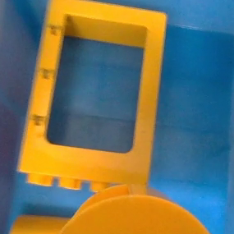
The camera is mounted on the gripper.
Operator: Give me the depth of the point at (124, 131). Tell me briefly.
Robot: Roughly 0.193 m from the viewpoint.
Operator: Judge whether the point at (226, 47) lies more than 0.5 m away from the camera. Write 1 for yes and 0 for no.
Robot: 0
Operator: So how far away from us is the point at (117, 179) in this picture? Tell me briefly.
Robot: 0.156 m or so.
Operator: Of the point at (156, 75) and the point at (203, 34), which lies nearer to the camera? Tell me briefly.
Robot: The point at (156, 75) is in front.
